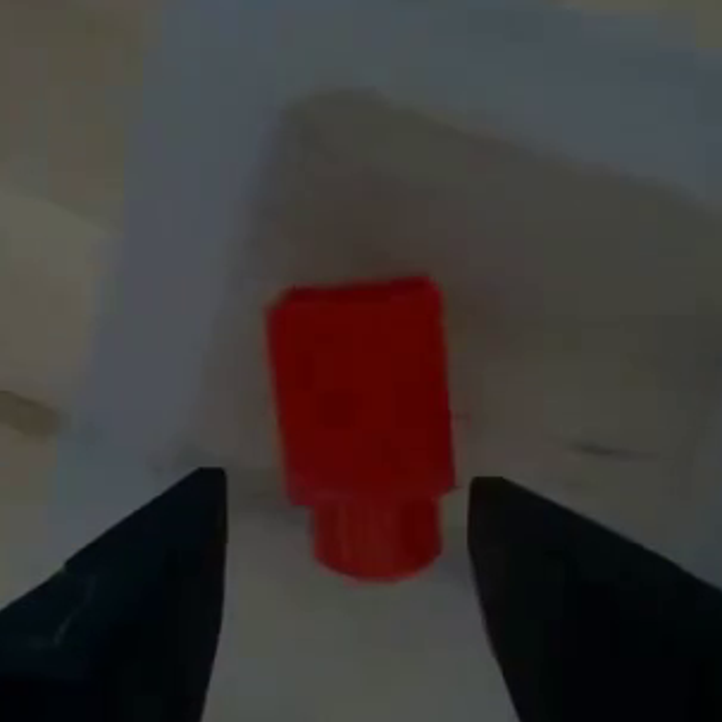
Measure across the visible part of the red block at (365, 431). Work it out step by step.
True size ≈ 3.3 cm
Edge pixels: (282, 439), (450, 424)
Size in the image = sqrt((450 - 282)^2 + (439 - 424)^2) = 169 px
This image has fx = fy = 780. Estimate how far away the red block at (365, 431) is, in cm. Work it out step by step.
Depth = focal length * true size / size in the image = 780 * 3.3 / 169 = 15.2 cm
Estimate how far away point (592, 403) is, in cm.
17.3
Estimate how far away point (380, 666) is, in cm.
19.1
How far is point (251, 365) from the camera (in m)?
0.179
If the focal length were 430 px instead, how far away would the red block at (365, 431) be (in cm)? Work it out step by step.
Depth = focal length * true size / size in the image = 430 * 3.3 / 169 = 8.4 cm
